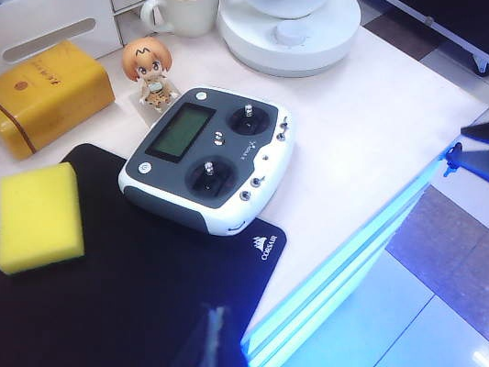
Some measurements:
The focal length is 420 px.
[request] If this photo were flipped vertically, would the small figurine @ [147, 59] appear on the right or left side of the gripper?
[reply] left
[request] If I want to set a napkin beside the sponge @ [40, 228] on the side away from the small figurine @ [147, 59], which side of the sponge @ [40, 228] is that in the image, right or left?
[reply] left
